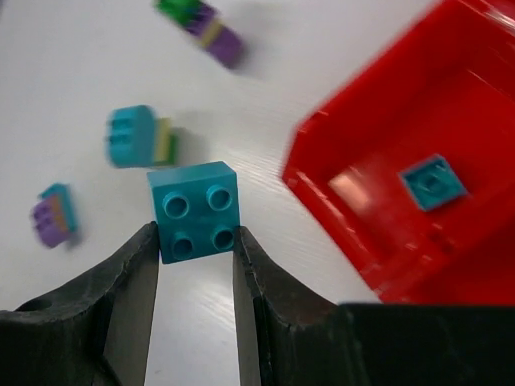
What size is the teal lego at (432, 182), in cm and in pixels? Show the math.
Actual size ≈ 3.4 cm
Edge pixels: (422, 162), (443, 204)
Size in pixels = √((443 - 422)² + (204 - 162)²) = 47 px
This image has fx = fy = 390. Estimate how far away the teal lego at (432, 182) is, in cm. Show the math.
Depth = focal length × actual size / size in pixels = 390 × 3.4 / 47 = 28.2 cm
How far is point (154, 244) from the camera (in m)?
0.14
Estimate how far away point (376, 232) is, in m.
0.32
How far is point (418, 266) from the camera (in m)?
0.23
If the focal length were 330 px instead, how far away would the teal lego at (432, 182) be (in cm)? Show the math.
Depth = focal length × actual size / size in pixels = 330 × 3.4 / 47 = 23.9 cm
